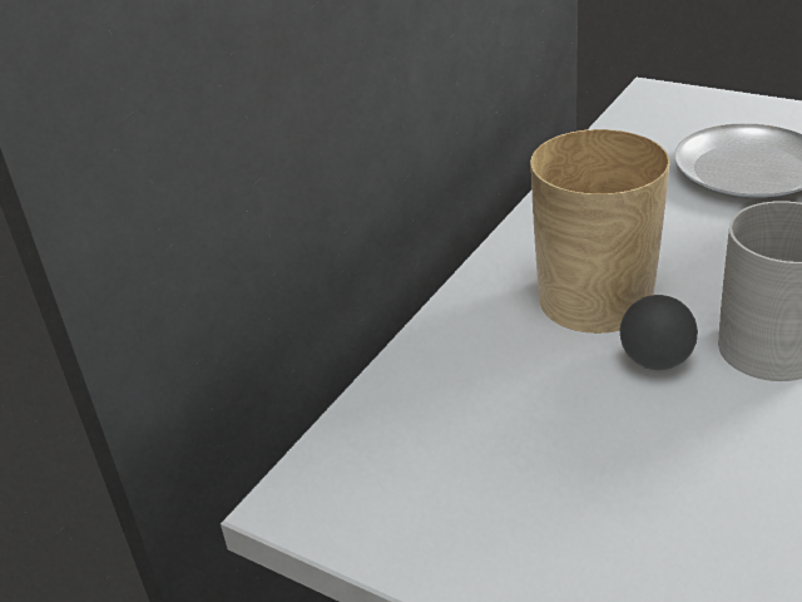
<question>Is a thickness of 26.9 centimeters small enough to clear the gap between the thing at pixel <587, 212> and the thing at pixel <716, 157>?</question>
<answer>Nope.</answer>
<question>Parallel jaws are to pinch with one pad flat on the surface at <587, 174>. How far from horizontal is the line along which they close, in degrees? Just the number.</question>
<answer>2</answer>
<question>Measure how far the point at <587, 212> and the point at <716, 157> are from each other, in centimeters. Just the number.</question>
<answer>33.5</answer>
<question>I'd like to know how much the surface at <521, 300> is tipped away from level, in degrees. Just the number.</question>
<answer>0</answer>
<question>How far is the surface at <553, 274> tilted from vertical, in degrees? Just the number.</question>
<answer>3</answer>
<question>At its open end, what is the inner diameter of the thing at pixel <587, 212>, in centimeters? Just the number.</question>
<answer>10.1</answer>
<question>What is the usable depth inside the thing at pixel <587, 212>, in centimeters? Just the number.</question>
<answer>12.8</answer>
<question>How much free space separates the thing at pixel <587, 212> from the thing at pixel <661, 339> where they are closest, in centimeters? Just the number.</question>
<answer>1.6</answer>
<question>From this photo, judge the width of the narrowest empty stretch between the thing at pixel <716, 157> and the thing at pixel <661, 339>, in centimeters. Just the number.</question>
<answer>21.1</answer>
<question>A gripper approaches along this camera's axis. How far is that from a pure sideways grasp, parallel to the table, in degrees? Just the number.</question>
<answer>36</answer>
